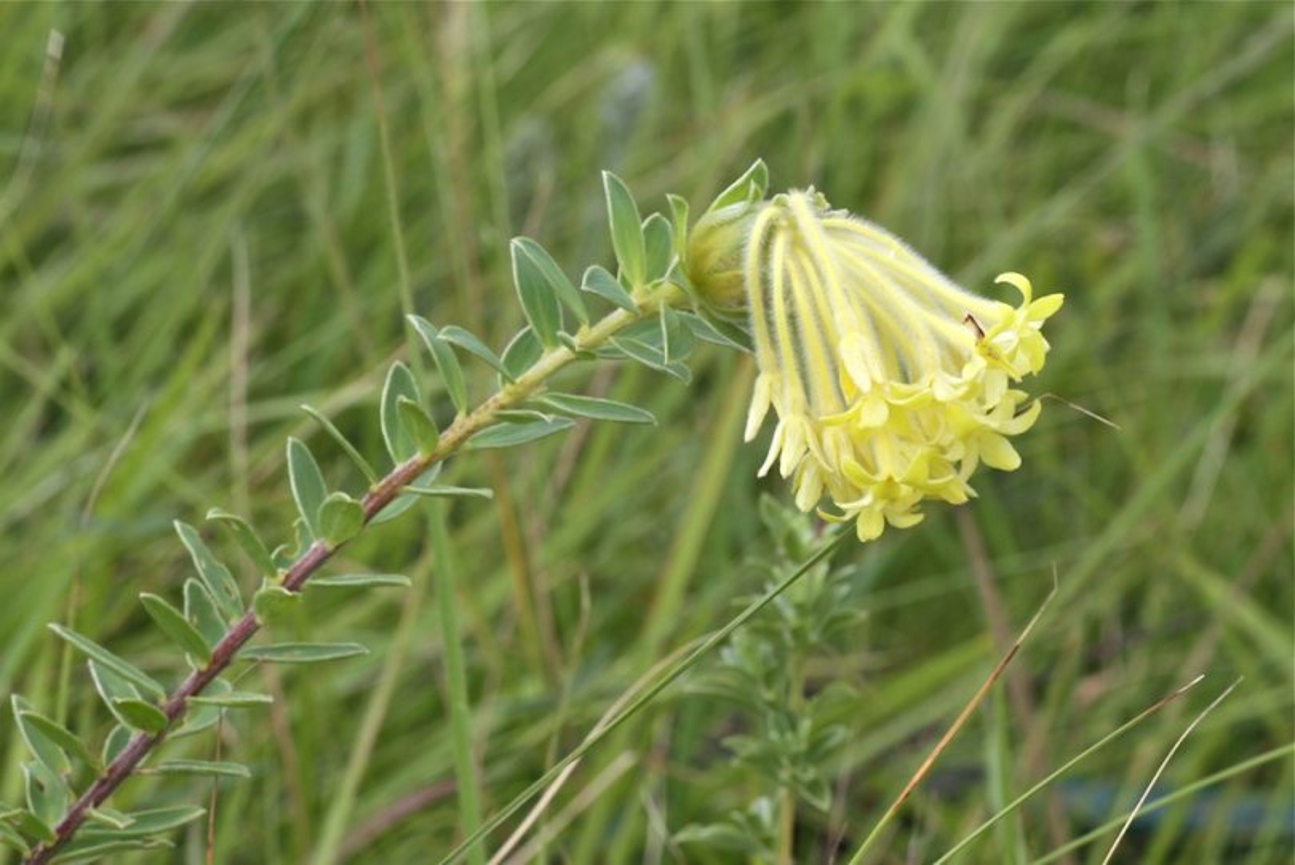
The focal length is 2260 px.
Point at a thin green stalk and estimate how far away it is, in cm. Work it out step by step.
Pixel: (325, 554)
Opposite edges: (27, 861), (670, 285)
Apparent size = √((670 - 27)² + (861 - 285)²) = 863 px
Physical size ≈ 8.7 cm
Distance from the camera = focal length · physical size / apparent size = 2260 · 8.7 / 863 = 22.8 cm
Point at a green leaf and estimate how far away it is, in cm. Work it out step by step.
Pixel: (302, 653)
Opposite edges: (239, 654), (366, 649)
Apparent size = √((366 - 239)² + (654 - 649)²) = 127 px
Physical size ≈ 1.3 cm
Distance from the camera = focal length · physical size / apparent size = 2260 · 1.3 / 127 = 23.1 cm
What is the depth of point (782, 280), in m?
0.220
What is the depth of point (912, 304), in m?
0.223
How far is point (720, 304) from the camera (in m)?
0.225
